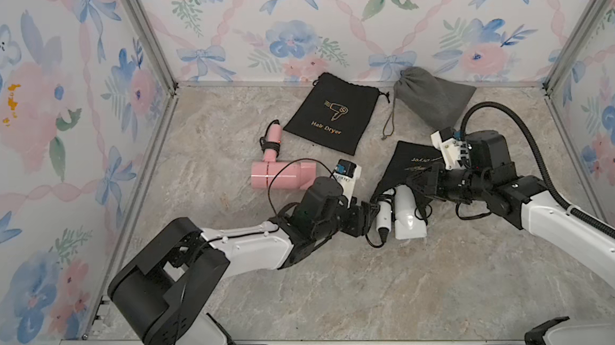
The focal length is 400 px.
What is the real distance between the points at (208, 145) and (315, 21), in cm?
44.9
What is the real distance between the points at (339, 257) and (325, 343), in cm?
17.5
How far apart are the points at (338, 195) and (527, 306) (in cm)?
48.5
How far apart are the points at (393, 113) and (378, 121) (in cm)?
5.2
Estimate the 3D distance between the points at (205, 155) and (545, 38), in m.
1.005
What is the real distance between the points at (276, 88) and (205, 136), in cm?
25.6
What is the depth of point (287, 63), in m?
1.202
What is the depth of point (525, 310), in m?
0.826
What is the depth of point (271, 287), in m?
0.852
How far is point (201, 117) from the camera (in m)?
1.147
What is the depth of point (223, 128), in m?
1.123
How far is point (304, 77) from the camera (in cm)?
125.1
